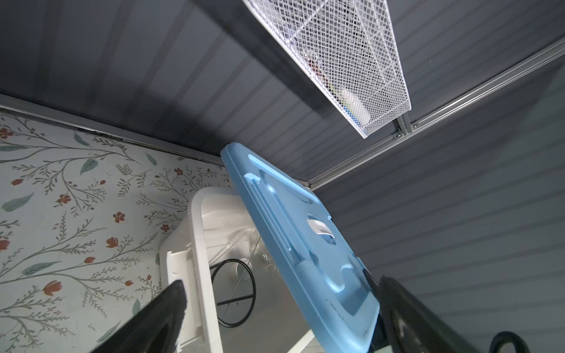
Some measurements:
What depth does the camera see point [235, 76] at? I need it in millimetres. Roughly is fine.

About 390 mm.

how far is point [77, 168] from point [235, 76] in real life
I need it in millimetres. Roughly is fine.

About 303 mm.

Estimate the camera's range to point [307, 313]. I need it in millimetres. Roughly is fine.

About 155 mm.

Give the 3D distance separating point [285, 80] and point [307, 313]. I need it in millimetres. Roughly is fine.

About 403 mm.

Figure out whether point [77, 168] or point [285, 80] is nearer the camera.

Point [77, 168].

Please tell me the depth of point [403, 234] as seen from the camera. I need it in millimetres. Roughly is fine.

About 728 mm.

